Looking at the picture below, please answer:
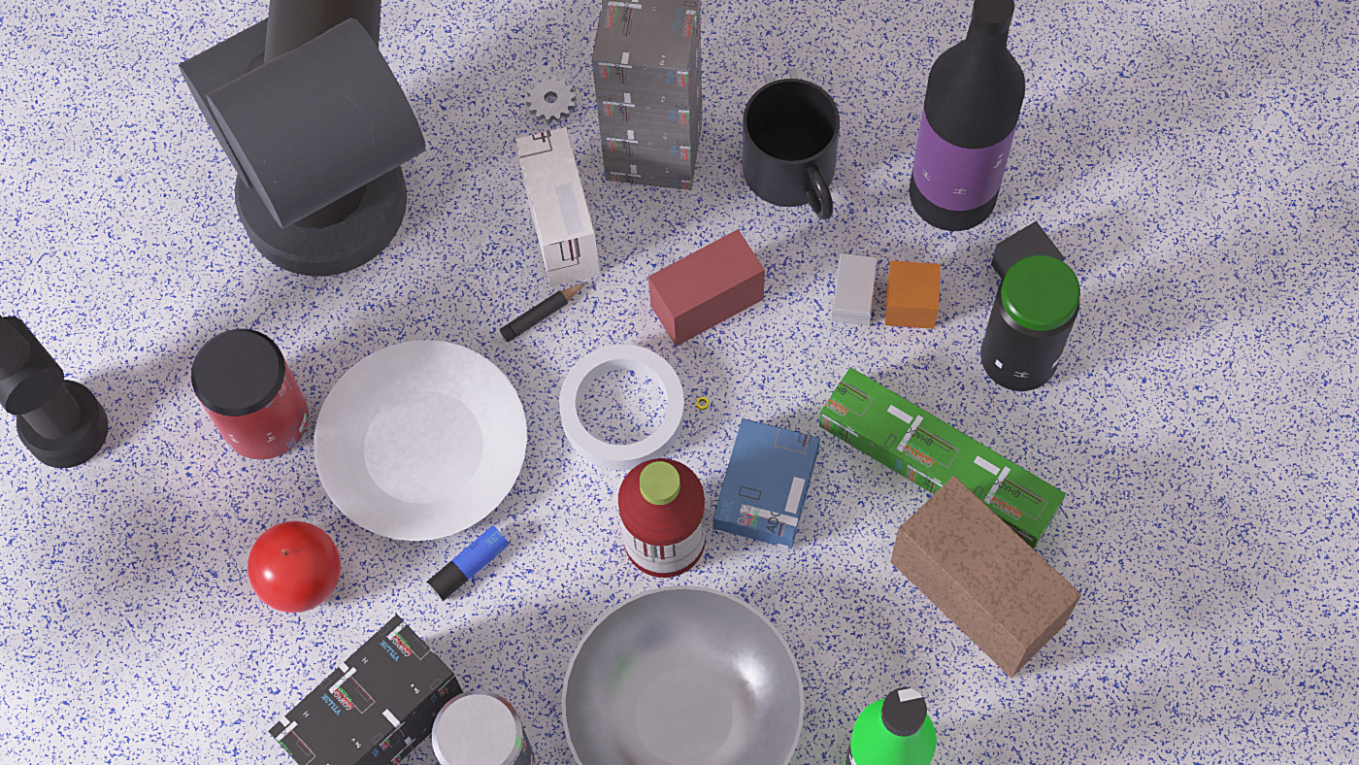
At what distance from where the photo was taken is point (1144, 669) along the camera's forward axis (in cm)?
167.8

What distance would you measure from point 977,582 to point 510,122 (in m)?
0.591

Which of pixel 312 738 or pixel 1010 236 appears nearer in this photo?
pixel 312 738

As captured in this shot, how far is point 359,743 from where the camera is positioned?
62.22 inches

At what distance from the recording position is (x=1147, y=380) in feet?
5.800

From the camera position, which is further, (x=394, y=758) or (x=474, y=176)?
(x=474, y=176)

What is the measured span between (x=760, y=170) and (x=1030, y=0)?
1.037ft

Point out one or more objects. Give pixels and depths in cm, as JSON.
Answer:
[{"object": "box", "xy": [983, 576], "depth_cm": 161.5}, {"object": "marker", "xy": [539, 313], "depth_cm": 178.7}]

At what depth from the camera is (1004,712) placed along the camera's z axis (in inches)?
65.66

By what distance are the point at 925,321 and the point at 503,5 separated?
48.3 cm

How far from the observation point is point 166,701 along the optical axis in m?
1.684

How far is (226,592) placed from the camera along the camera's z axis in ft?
5.631

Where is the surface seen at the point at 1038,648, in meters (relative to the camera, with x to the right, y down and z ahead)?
(0.280, 0.208, 1.665)

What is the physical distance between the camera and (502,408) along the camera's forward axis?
1.753m

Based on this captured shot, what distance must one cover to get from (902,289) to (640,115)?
0.850ft

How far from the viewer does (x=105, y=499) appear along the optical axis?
1.748 meters

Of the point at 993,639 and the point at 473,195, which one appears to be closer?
the point at 993,639

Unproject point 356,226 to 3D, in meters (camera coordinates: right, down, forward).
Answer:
(-0.272, -0.131, 1.795)
